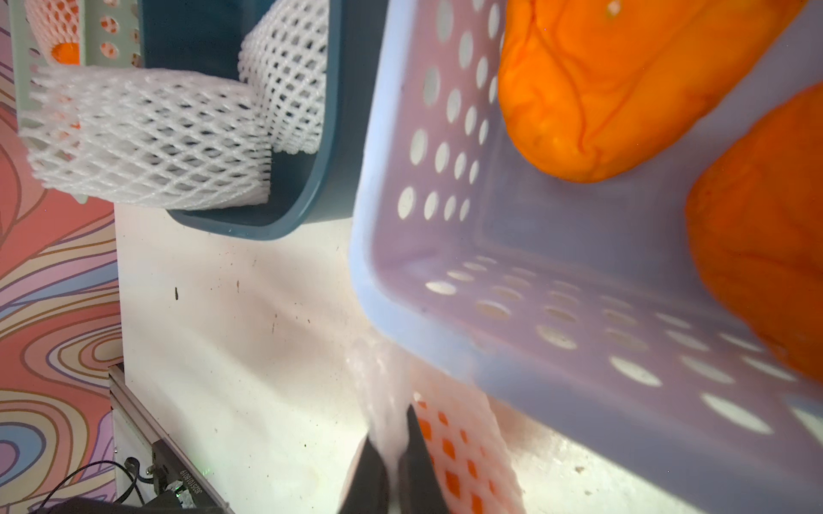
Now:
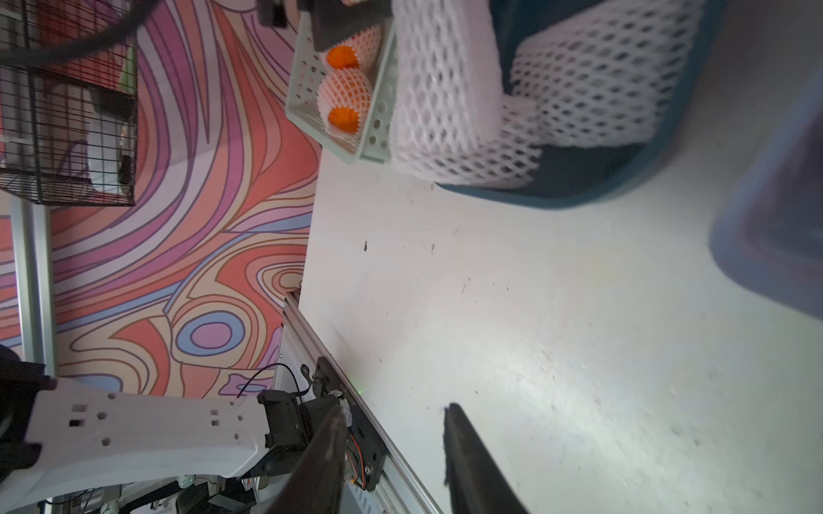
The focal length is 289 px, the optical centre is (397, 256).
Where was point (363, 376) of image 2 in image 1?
[204, 453]
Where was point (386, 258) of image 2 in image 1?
[198, 305]
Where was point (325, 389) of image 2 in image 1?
[165, 482]
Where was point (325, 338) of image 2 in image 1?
[158, 416]
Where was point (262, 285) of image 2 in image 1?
[62, 369]
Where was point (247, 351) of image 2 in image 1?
[57, 461]
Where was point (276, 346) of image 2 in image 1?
[109, 439]
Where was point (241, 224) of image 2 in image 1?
[2, 295]
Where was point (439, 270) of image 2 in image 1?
[248, 311]
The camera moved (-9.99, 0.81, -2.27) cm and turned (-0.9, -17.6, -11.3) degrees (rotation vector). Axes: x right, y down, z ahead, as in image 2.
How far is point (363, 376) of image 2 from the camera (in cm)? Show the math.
In image 1: (204, 453)
Lens distortion: small, but non-square pixels can throw off triangulation
Depth by eye ~ 41.6 cm
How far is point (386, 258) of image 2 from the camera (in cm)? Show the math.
In image 1: (198, 305)
Lens distortion: small
With the camera's turn undone = (198, 305) rotated by (0.9, 17.6, 11.3) degrees = (304, 267)
Parallax in x = 304 - 386 = -82 px
Pixels from centre = 304 - 397 = -93 px
Depth = (focal length * move right - pixels from centre * move ahead) / parallax = (289 * (-9.99) - (-93) * (-2.27)) / (-82) = (-2887.11 - 211.11) / (-82) = -3098.22 / (-82) = 37.8 cm
